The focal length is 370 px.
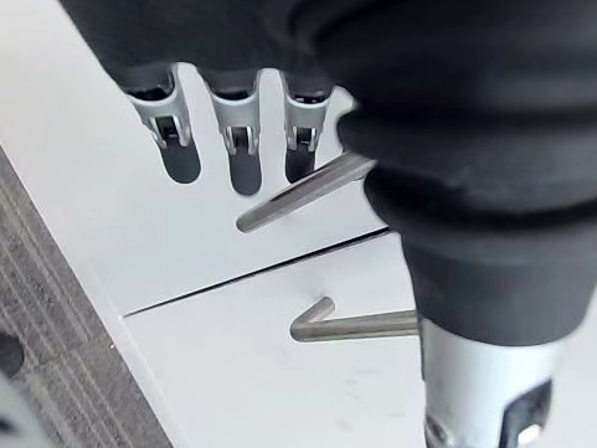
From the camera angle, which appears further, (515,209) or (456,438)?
(456,438)

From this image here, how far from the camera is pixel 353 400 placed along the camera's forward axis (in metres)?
0.236

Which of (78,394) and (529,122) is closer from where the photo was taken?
(529,122)

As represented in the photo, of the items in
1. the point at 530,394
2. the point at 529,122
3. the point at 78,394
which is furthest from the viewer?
the point at 78,394

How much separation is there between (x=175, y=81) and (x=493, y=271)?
0.105 metres

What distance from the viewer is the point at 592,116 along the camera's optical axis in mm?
47

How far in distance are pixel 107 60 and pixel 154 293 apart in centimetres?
36.1

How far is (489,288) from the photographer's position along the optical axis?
0.059m

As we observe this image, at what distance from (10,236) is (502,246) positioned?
0.647 meters

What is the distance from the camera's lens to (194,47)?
7.6cm

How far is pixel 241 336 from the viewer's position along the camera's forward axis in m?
0.315

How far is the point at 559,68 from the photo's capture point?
4.4 cm

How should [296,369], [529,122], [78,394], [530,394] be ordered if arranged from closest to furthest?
[529,122]
[530,394]
[296,369]
[78,394]

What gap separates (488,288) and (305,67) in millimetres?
52

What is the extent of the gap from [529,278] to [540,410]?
0.034m

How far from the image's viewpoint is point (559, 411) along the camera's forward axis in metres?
0.147

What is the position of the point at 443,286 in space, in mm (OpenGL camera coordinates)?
(25, -11, -63)

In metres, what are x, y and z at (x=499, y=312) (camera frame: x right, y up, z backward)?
(0.035, -0.015, -0.061)

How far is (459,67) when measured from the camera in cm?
4.7

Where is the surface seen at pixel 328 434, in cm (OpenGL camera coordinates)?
(2.2, -15.7, -27.3)

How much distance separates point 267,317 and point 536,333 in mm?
225

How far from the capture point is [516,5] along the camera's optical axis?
0.042 metres
